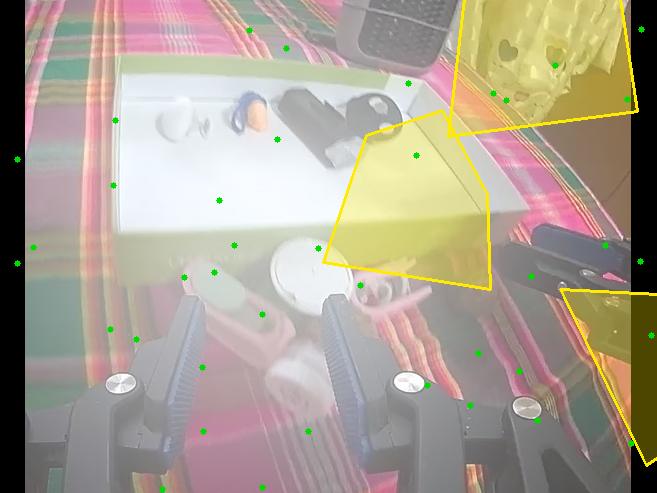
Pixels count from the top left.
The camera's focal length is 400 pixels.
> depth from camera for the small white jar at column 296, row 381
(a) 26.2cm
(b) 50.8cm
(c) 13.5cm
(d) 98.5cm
c
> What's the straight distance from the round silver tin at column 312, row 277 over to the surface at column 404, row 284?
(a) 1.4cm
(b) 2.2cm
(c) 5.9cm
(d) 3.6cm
c
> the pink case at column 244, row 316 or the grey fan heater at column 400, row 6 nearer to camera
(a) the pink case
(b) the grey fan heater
a
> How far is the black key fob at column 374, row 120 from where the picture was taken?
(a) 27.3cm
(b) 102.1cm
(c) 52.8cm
a
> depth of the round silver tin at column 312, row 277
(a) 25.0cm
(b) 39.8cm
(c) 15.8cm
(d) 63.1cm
c
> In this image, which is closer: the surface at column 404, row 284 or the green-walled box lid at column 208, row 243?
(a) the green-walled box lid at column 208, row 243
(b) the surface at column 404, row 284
a
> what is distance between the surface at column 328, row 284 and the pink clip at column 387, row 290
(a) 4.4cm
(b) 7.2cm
a
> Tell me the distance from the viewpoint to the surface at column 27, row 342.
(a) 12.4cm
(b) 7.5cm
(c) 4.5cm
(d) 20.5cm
a
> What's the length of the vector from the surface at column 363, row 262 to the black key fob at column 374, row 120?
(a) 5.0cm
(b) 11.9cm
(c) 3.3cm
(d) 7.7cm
b
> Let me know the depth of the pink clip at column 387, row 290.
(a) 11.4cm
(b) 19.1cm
b
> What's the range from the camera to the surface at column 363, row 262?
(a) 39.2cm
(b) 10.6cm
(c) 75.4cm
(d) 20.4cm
d
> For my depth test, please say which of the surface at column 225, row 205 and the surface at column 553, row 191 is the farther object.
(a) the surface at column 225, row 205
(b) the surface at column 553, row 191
b
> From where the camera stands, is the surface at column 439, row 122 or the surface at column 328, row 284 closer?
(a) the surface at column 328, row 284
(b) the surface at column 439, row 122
a
